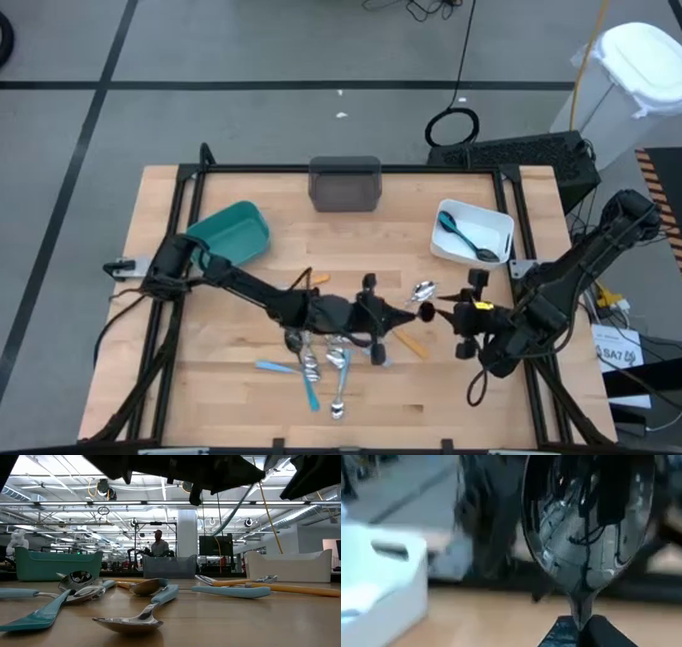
(1) quick check: point <654, 539> or the spoon at <591, 499> closer to cam?
Solution: the spoon at <591, 499>
(2) Estimate the distance that separates point <584, 618> and point <345, 478>.
Solution: about 3.722m
(3) Measure the straight-line distance from point <477, 641> to the spoon at <591, 499>.
Solution: about 0.297m
